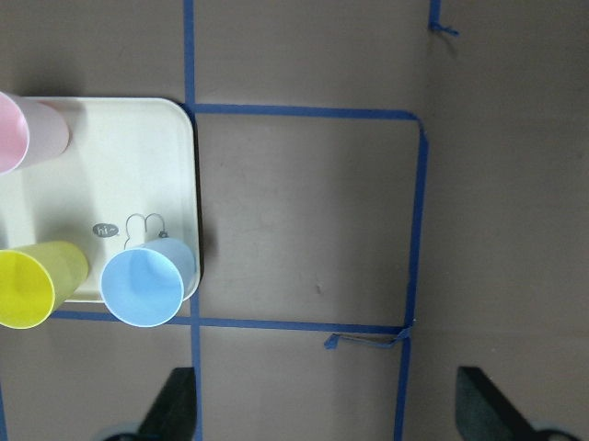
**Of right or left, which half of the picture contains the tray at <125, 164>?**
Left.

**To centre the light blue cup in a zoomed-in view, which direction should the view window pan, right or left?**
Left.

